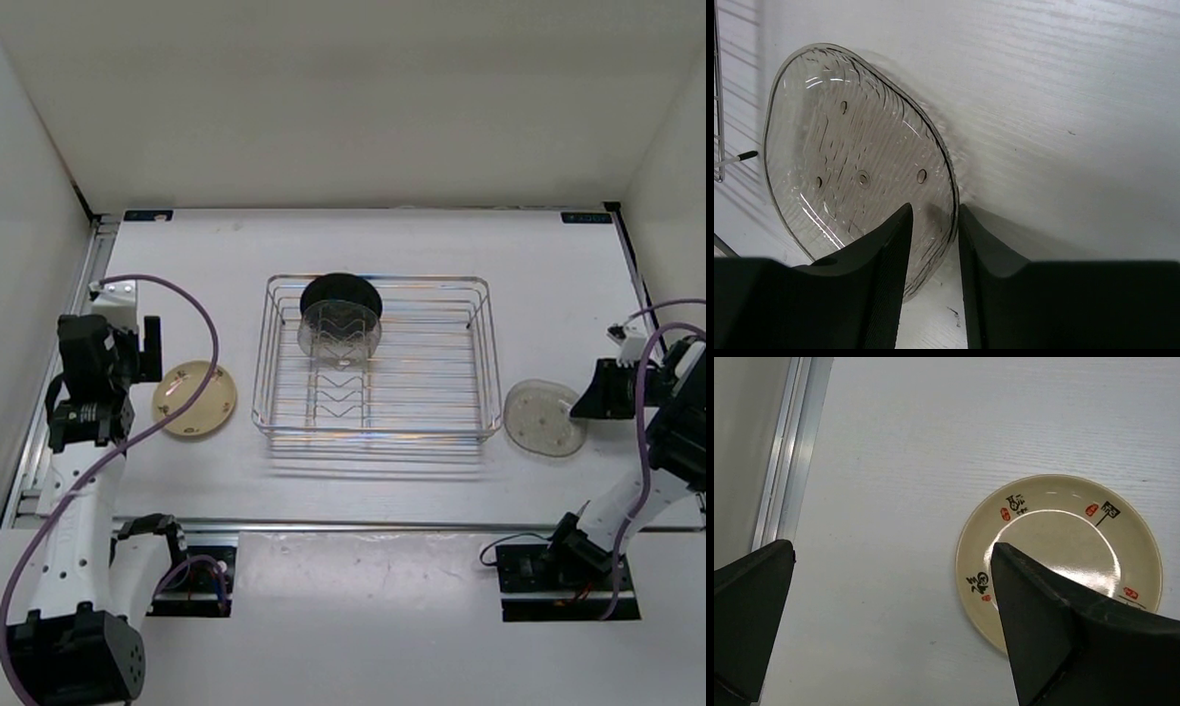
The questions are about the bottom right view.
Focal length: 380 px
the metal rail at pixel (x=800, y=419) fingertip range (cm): 33.1
